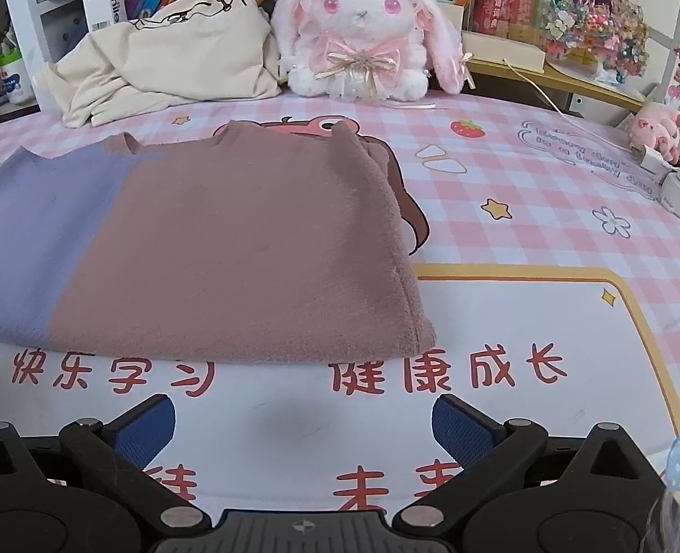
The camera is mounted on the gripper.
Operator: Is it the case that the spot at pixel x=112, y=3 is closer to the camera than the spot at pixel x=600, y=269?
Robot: no
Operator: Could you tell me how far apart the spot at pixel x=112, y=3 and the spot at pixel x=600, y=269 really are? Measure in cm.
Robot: I get 63.1 centimeters.
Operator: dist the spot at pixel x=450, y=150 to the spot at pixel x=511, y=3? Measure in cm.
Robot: Roughly 31.0 centimeters in a straight line.
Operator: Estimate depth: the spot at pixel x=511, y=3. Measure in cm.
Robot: That's 44.7 centimeters.
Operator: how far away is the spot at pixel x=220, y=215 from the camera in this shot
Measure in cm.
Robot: Roughly 26.3 centimeters.
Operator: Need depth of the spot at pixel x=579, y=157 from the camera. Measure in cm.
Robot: Depth: 39.6 centimeters.
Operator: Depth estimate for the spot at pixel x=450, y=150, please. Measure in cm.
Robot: Around 37.2 centimeters.
